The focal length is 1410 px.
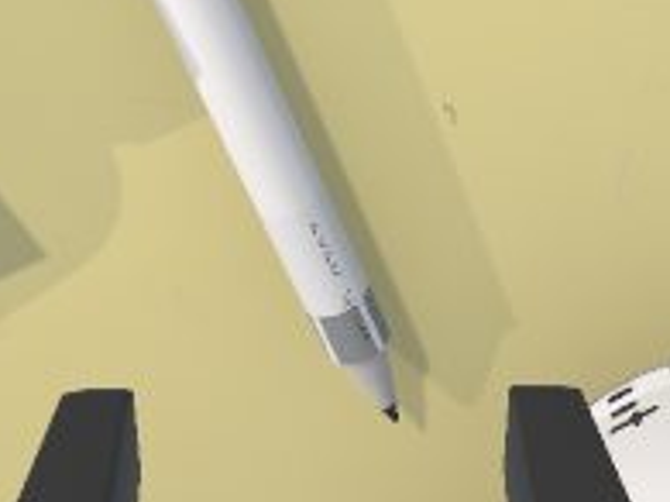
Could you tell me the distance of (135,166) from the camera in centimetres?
20.3

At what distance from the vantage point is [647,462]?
8.21 inches

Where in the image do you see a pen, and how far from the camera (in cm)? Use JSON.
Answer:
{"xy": [211, 29], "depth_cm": 17.9}

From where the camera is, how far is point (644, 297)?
0.218 m

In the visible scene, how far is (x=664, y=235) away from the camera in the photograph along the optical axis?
21.1 centimetres

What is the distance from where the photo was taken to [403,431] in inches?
9.22
